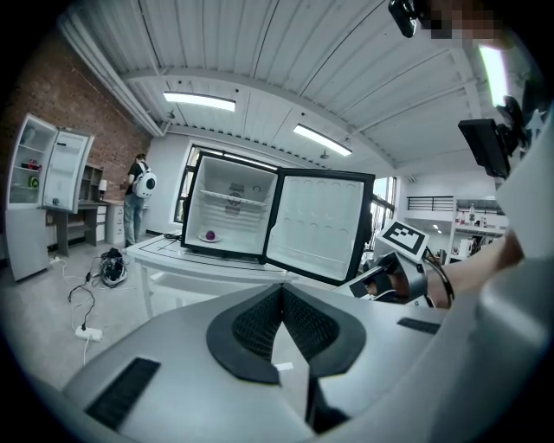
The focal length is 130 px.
Q1. Quick one: depth of the surface at column 315, row 125, in feet? Digits only.
A1. 7.0

Q2. Looking at this photo, what's the depth of the surface at column 173, row 126, in feet? Digits only.
A2. 8.2

Q3. What depth would a depth sensor at the camera report for the surface at column 193, row 216, in feet? Digits only.
A3. 1.9

Q4. Between the surface at column 207, row 266 and the surface at column 388, row 157, how much farther out is the latter, in feet? Digits only.
A4. 6.0

Q5. how far away is the surface at column 282, row 162 from the camera in this shot
(Unit: feet) Digits only.
A5. 11.9

